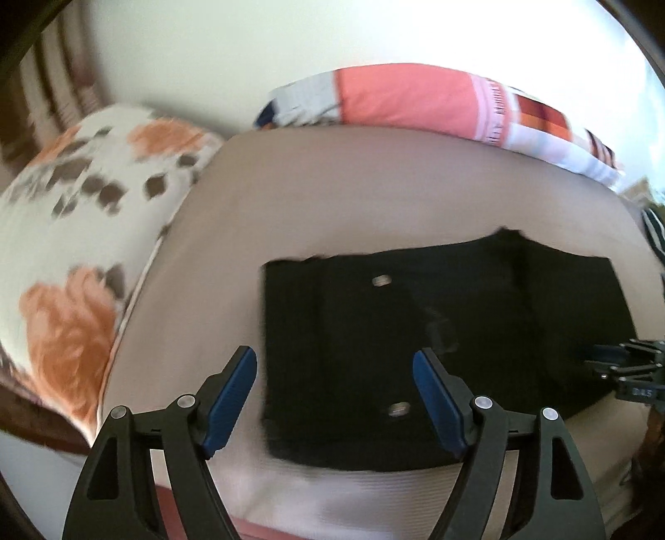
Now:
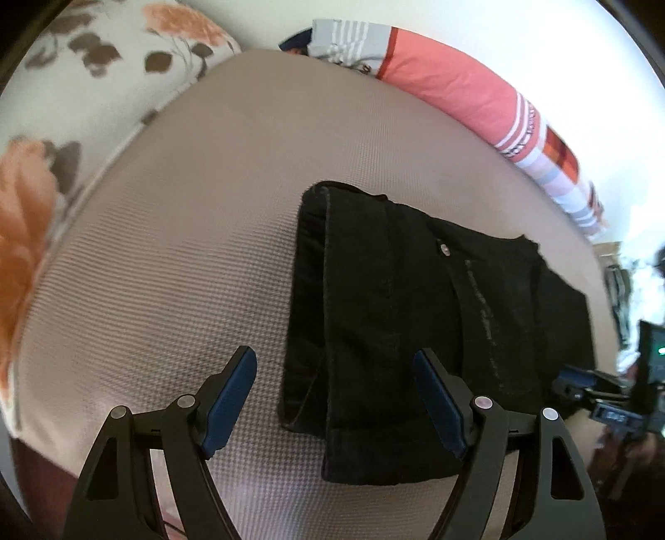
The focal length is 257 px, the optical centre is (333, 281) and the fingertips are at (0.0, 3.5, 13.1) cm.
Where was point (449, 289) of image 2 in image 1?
[389, 316]
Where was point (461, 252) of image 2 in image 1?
[407, 275]
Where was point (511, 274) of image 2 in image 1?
[482, 274]
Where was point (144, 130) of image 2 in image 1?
[164, 242]
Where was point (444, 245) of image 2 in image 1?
[384, 275]
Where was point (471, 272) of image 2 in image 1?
[415, 293]
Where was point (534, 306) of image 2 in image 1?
[523, 296]
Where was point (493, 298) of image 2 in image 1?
[456, 307]
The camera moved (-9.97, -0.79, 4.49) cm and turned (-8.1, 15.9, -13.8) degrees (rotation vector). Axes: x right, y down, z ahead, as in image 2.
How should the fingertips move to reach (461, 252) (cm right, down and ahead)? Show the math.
In image 1: (407, 275)
Lens distortion: too large to triangulate
Depth: about 18.8 cm
Right of the camera: about 10.3 cm
Down from the camera: about -2.3 cm
Offset = (right, down, depth) - fingertips = (10.3, -2.3, 18.8) - (0.0, 3.5, 13.1) = (10.3, -5.8, 5.7) cm
Between the fingers? no
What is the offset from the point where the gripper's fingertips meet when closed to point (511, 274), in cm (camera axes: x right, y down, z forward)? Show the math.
In image 1: (482, 274)
Lens distortion: too large to triangulate
Depth: about 22.1 cm
Right of the camera: about 18.5 cm
Down from the camera: about -0.7 cm
Offset = (right, down, depth) - fingertips = (18.5, -0.7, 22.1) - (0.0, 3.5, 13.1) = (18.5, -4.2, 9.0) cm
Between the fingers? no
